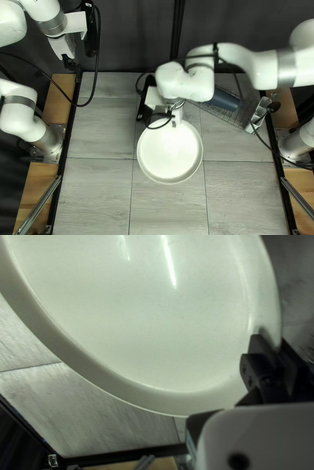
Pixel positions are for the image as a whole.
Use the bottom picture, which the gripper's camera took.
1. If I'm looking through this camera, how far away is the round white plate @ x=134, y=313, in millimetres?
202
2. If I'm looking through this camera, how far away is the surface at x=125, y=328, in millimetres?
213
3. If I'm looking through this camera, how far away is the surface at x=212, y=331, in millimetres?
178
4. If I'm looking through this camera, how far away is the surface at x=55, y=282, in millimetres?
211
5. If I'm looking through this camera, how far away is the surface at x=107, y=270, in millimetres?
188
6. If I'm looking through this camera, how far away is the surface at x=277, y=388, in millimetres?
109
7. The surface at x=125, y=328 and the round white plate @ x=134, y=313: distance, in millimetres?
18
